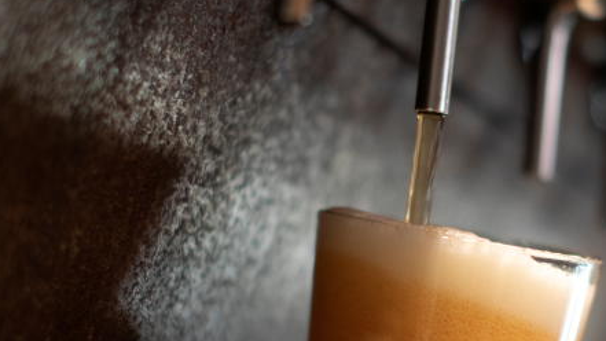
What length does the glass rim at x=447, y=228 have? 8.4 cm
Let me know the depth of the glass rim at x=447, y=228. 55.7 cm
